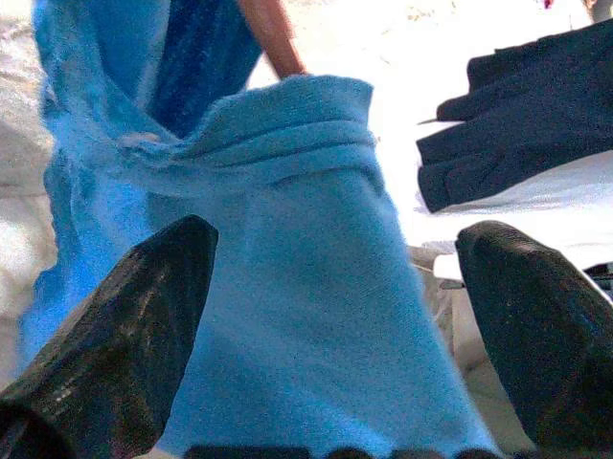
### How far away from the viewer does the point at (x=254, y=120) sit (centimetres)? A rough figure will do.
around 10 centimetres

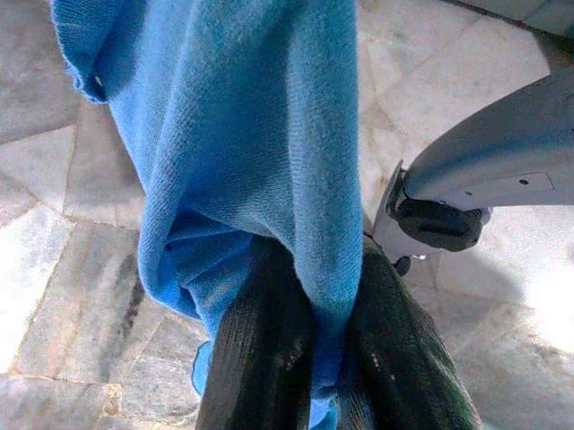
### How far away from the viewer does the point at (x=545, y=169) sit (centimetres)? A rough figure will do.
around 24 centimetres

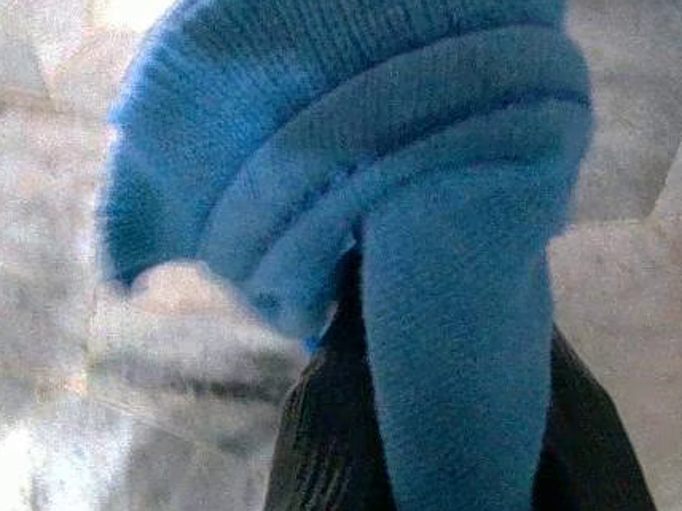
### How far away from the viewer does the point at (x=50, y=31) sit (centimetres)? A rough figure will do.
around 80 centimetres

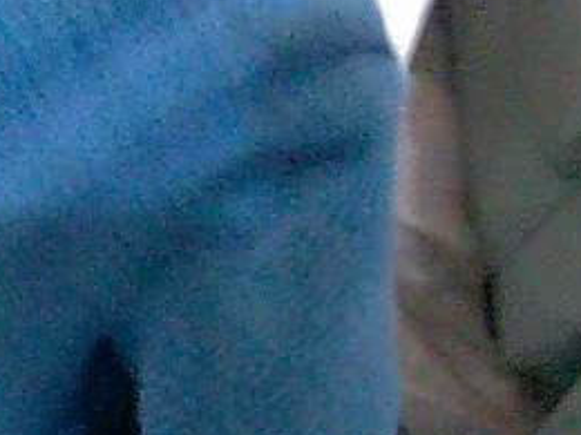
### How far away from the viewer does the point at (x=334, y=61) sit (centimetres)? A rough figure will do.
around 6 centimetres

